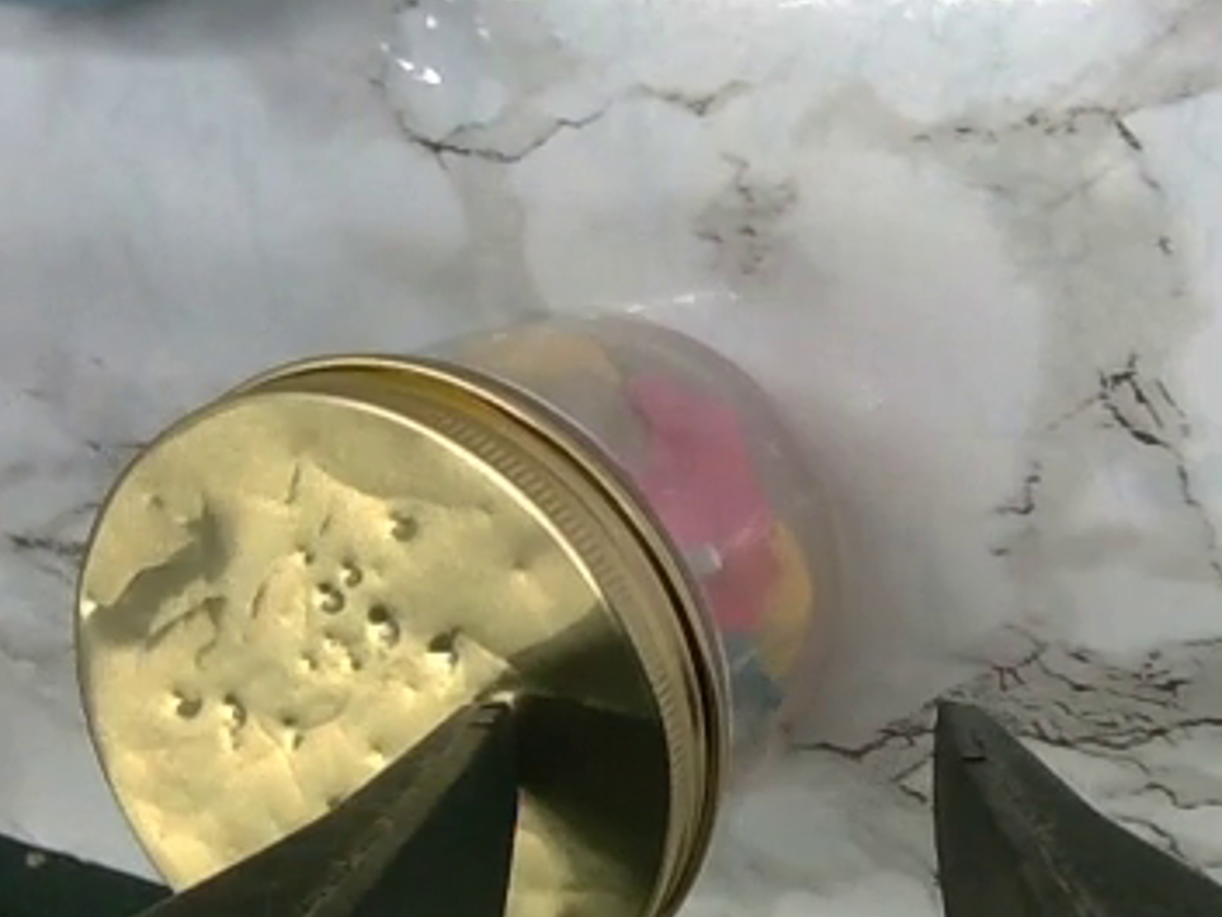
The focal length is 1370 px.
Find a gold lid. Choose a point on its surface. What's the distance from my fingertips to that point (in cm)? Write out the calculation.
Where the fingertips would meet: at (724, 743), depth ≈ 14.9 cm
Gold lid: at (366, 547), depth ≈ 15.1 cm
Ahead = object depth - fingertip depth = 15.1 - 14.9 = 0.2 cm
Right of the fingertips ≈ -4.0 cm
Down from the fingertips ≈ -2.1 cm
Straight-line distance = √(ahead² + right² + down²) = √(0.2² + (-4.0)² + (-2.1)²) = 4.5 cm
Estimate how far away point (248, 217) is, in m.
0.223
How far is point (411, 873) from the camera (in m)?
0.103
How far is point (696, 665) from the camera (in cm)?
15.1
